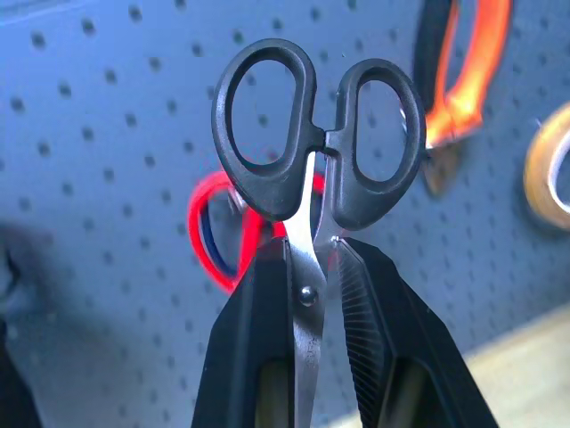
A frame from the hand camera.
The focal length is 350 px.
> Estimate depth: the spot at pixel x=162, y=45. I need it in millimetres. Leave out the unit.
190
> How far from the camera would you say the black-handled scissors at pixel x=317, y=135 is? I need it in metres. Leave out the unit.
0.098
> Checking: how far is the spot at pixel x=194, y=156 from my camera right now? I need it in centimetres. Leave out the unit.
21.2
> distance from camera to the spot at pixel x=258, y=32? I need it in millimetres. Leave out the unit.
199
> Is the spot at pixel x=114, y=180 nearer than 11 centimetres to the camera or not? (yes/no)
no
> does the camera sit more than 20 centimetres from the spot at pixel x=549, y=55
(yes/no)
yes
